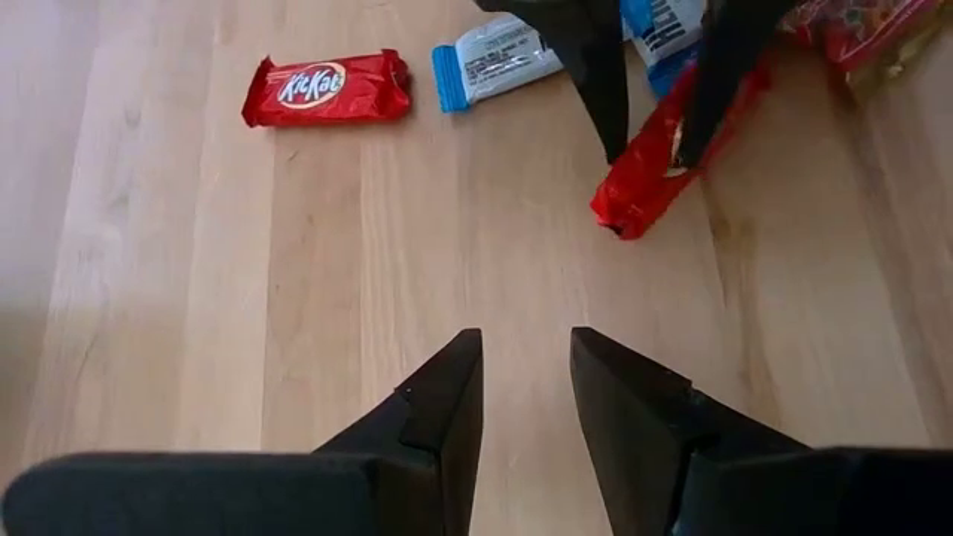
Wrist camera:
- find the forward offset of the red candy at (x=663, y=155) from the fingertips along the gripper's pointing direction
- 0.070 m
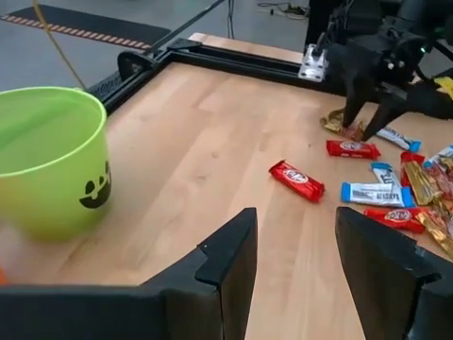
- find the forward offset of the green bucket at (x=33, y=155) from the fingertips along the gripper's pointing direction
- 0.249 m
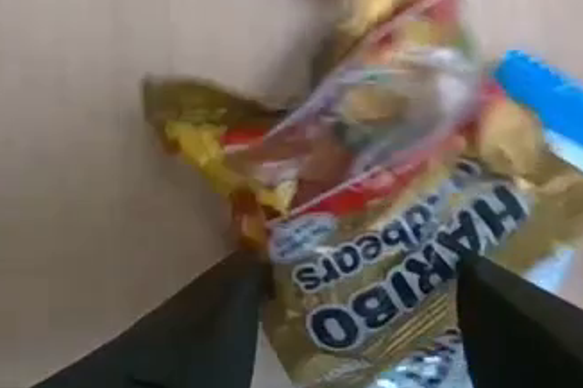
- find the forward offset of the blue-wrapped candy at (x=557, y=101) from the fingertips along the gripper's pointing direction
- 0.025 m
